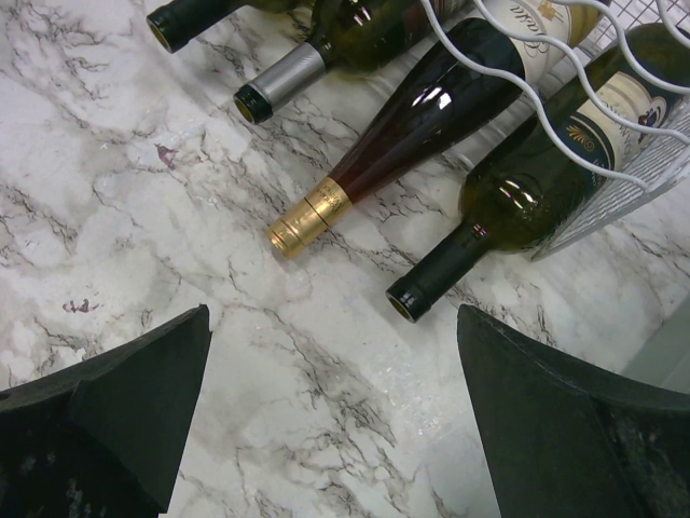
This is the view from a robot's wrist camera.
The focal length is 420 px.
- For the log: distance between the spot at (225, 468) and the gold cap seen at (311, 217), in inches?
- 7.3 in.
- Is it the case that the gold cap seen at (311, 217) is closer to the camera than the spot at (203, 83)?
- Yes.
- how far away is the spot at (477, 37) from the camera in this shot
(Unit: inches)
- 11.7 in.
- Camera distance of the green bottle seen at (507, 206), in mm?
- 281 mm.
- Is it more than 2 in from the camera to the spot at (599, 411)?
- Yes.
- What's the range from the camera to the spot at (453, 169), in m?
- 0.357 m.
